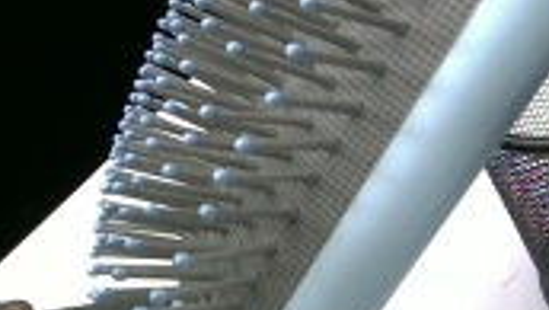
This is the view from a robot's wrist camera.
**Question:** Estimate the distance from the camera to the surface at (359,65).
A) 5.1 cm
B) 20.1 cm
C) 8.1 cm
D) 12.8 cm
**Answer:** C) 8.1 cm

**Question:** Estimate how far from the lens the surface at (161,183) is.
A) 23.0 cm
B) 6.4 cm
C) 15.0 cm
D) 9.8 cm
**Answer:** D) 9.8 cm

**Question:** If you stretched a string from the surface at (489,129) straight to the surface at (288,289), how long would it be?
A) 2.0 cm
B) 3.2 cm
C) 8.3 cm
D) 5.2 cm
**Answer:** B) 3.2 cm

